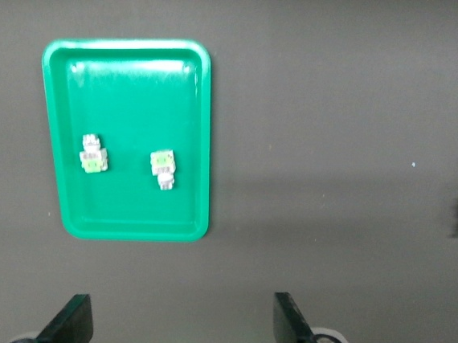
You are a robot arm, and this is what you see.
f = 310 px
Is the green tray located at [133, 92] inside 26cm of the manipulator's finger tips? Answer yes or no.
No
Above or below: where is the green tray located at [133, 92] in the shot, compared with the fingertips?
Above
